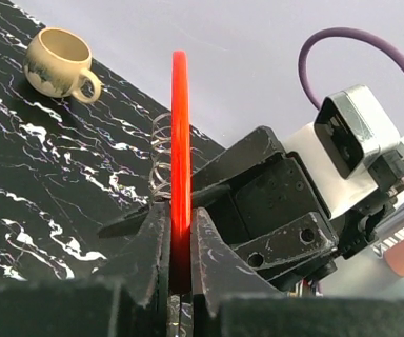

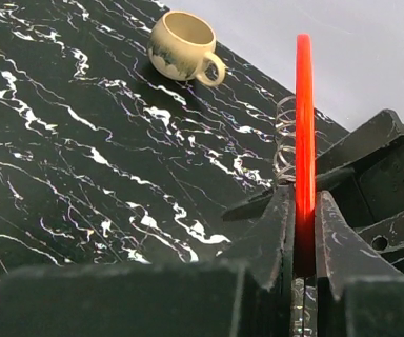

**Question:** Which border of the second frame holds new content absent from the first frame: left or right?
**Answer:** Left

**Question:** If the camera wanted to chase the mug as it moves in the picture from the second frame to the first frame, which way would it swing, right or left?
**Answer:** Left

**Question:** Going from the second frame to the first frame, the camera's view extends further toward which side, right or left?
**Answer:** Right

